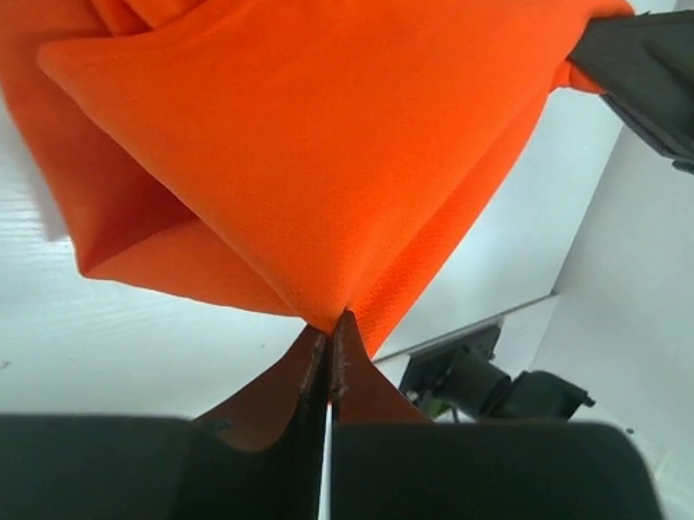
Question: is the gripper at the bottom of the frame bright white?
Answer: No, it's dark, nearly black

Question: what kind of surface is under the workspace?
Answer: It's a pale, whitish flat surface, like a tabletop.

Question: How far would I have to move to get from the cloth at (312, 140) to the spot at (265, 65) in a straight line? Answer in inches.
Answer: 1.5

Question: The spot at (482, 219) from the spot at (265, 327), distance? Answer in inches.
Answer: 10.3

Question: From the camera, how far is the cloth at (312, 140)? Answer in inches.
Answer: 6.1

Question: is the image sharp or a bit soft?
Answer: A bit soft and blurry

